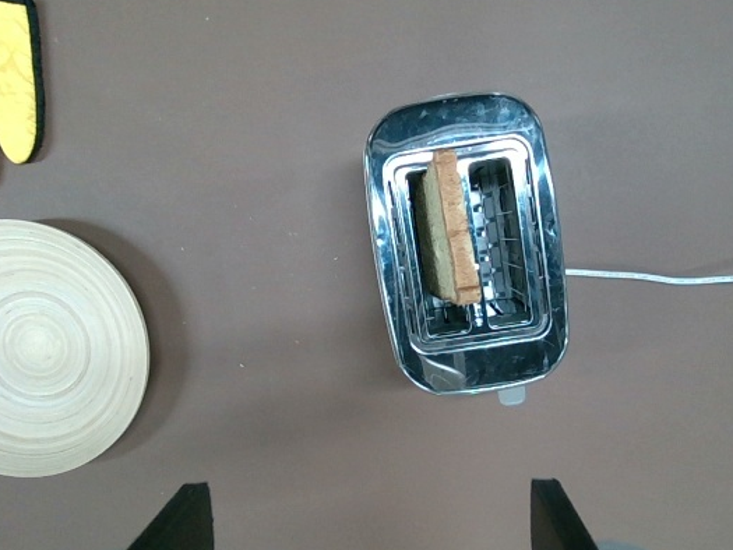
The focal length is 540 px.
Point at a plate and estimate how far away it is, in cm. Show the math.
Location: (52, 332)
Edges: (53, 228), (53, 473)
Span in pixels = 473 - 228 = 245 px
Real span ≈ 29.6 cm
Depth = focal length × real span / span in pixels = 540 × 29.6 / 245 = 65.2 cm
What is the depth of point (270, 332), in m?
0.643
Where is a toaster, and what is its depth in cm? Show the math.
Location: (496, 344)
Edges: (446, 97), (488, 390)
Span in pixels = √((488 - 446)² + (390 - 97)²) = 296 px
Real span ≈ 24.6 cm
Depth = focal length × real span / span in pixels = 540 × 24.6 / 296 = 44.9 cm
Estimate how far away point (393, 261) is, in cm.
44.7
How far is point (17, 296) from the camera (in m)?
0.622
